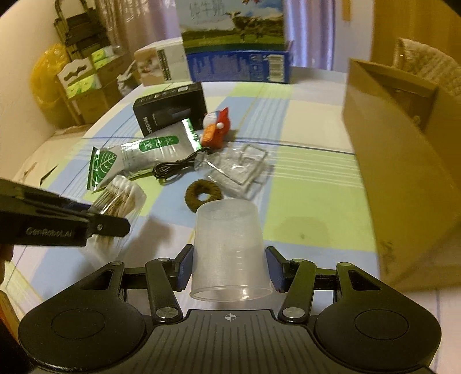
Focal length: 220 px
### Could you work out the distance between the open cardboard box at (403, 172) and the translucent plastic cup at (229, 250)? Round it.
16 centimetres

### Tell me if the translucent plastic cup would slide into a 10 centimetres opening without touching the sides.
yes

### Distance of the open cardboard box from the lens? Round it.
14 centimetres

